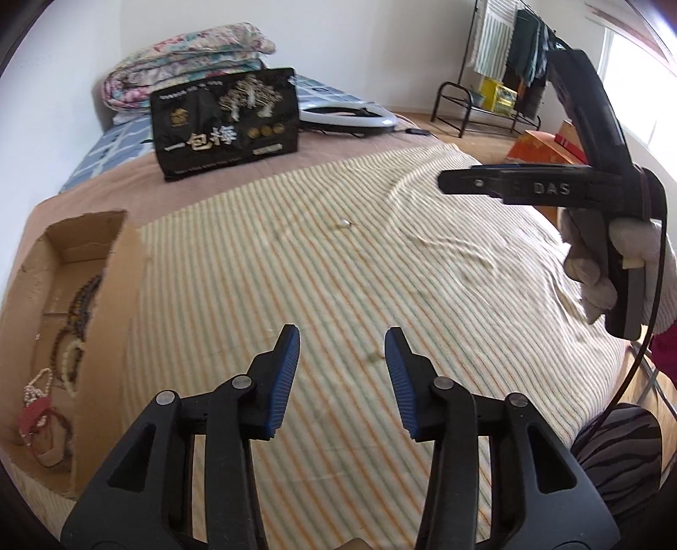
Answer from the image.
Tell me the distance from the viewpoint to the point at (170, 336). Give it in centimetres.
I'd estimate 18.1 centimetres.
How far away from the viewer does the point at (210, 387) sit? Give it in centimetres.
It's 16.1 centimetres away.
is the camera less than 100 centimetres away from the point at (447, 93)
no
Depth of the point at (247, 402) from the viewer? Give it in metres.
0.064 metres from the camera.
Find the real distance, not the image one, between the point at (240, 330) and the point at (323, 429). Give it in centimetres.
It comes to 9.9 centimetres.
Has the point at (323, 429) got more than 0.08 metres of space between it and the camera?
yes
